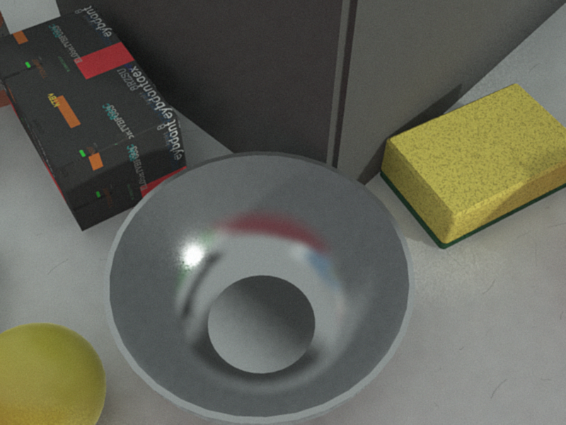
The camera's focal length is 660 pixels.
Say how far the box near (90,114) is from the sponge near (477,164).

Estimated: 23.8 centimetres.

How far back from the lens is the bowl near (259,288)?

The bowl near (259,288) sits about 39.6 centimetres away.

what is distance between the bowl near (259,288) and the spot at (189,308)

approx 4.3 centimetres

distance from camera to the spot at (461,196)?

Close to 39.6 centimetres.

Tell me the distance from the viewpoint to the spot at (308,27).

About 32.1 centimetres from the camera.

